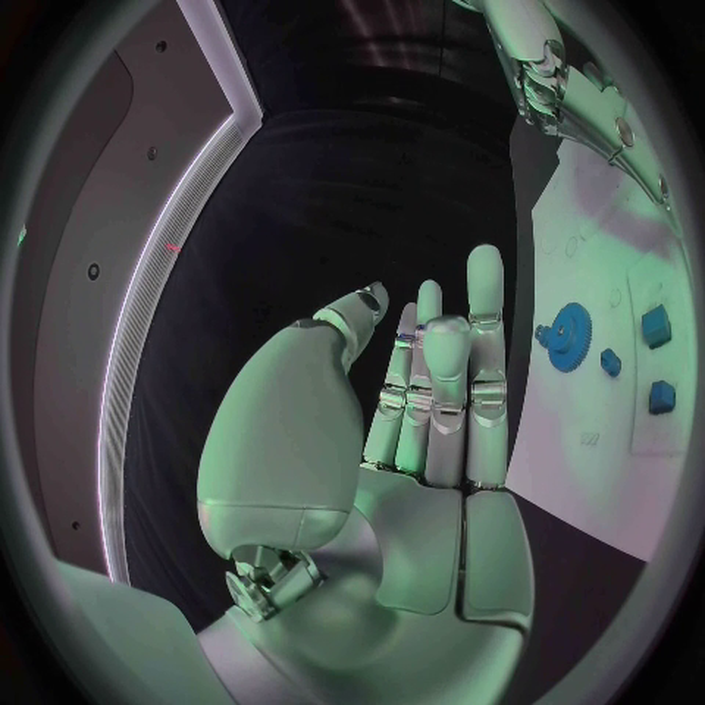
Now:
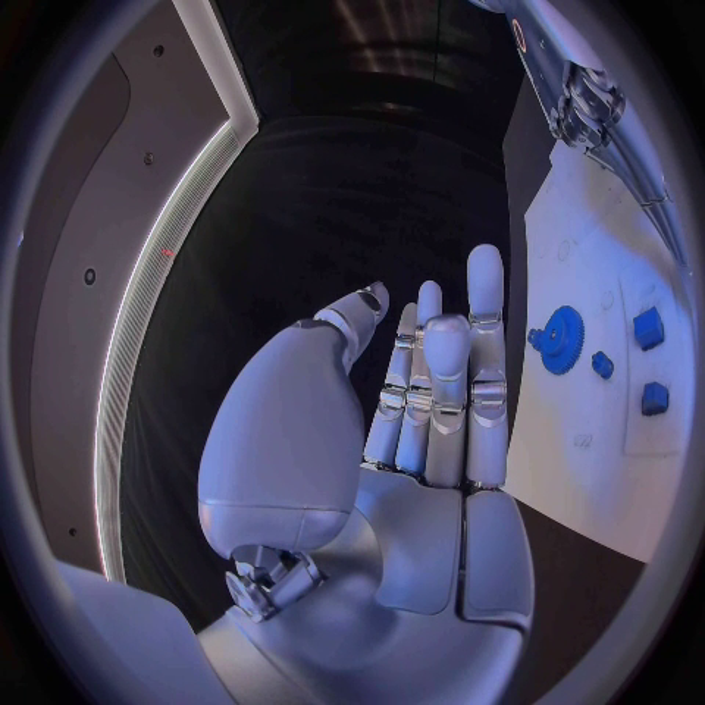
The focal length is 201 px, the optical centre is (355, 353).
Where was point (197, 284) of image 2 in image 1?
[200, 279]
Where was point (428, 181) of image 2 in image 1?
[432, 177]
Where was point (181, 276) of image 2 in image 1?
[184, 272]
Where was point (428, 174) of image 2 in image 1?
[432, 170]
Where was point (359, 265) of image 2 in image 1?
[363, 260]
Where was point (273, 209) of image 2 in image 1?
[277, 204]
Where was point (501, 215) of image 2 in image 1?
[506, 212]
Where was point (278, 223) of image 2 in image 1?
[281, 219]
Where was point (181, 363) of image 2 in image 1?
[184, 358]
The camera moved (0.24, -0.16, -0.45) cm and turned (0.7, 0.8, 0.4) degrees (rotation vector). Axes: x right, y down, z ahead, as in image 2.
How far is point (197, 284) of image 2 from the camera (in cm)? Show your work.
Match in image 1: (200, 279)
Lens distortion: too large to triangulate
Estimated depth ≈ 87.4 cm
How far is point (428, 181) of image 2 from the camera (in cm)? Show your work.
Match in image 1: (432, 177)
Lens distortion: too large to triangulate
Estimated depth ≈ 73.0 cm
